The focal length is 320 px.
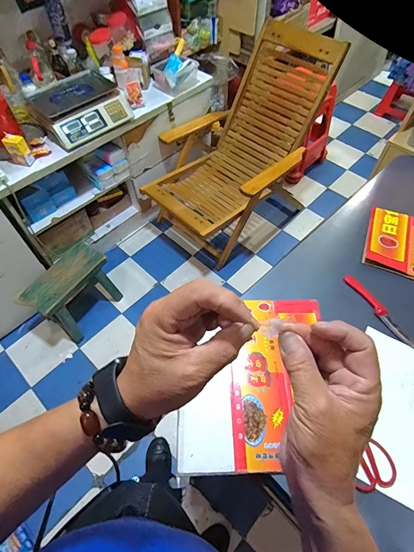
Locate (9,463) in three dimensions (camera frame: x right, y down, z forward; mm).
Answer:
(-151, 143, 244)

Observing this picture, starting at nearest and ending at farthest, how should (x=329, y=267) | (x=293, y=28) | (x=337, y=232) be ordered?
(x=329, y=267)
(x=337, y=232)
(x=293, y=28)

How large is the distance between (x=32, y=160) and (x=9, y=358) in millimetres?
885

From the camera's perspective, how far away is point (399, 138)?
1.421m

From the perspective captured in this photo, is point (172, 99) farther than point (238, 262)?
No

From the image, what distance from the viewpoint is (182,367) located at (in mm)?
224

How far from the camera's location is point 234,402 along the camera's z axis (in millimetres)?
608

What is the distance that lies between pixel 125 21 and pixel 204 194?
870 millimetres

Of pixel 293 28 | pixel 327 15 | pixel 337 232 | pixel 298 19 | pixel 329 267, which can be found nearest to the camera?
pixel 329 267

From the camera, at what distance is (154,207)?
5.958 ft

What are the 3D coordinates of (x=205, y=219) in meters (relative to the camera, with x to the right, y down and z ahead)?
(-0.009, -0.259, 1.477)

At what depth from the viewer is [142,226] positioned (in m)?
1.839

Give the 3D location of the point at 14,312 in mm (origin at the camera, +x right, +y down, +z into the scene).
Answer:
(-857, 162, 1420)

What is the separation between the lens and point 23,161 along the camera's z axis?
3.987 feet

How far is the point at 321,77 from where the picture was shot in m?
1.435

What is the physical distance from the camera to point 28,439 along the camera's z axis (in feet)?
0.818

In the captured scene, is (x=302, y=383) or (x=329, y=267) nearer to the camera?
(x=302, y=383)

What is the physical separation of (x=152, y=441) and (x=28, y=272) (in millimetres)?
862

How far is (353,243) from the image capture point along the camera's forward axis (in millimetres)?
847

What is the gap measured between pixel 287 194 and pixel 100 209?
0.970 m

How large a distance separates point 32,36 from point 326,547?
5.987 feet

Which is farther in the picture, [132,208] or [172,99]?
[132,208]

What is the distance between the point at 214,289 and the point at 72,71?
1607 mm
